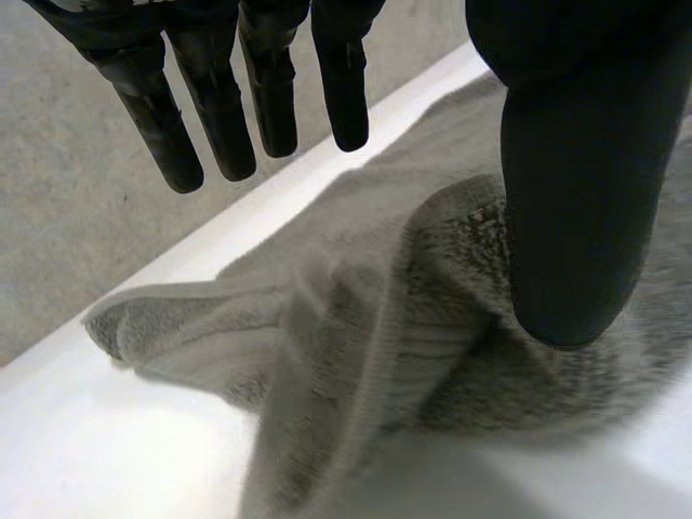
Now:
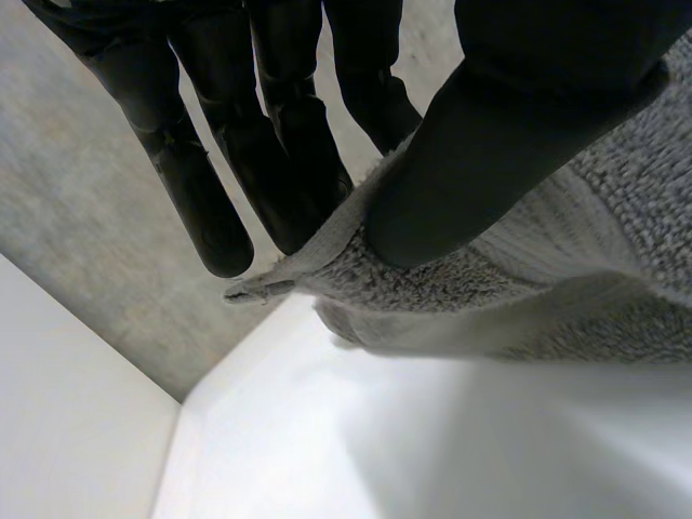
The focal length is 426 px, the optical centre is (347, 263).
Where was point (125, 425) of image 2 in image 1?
out of view
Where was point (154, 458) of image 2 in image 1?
out of view
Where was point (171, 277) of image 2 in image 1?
out of view
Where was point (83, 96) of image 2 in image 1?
out of view
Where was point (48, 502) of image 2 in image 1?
out of view
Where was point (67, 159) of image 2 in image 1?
out of view
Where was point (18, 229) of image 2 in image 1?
out of view
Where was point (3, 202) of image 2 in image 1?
out of view
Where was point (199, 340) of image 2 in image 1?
out of view
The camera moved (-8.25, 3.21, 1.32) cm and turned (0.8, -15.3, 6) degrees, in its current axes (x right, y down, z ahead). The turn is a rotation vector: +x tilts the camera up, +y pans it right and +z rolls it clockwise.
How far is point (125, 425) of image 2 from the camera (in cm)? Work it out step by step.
Same point in image 1: out of view, so can't triangulate
Depth by eye ≈ 51.4 cm
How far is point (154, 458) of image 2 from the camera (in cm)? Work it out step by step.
Same point in image 1: out of view, so can't triangulate
Depth by eye ≈ 50.3 cm
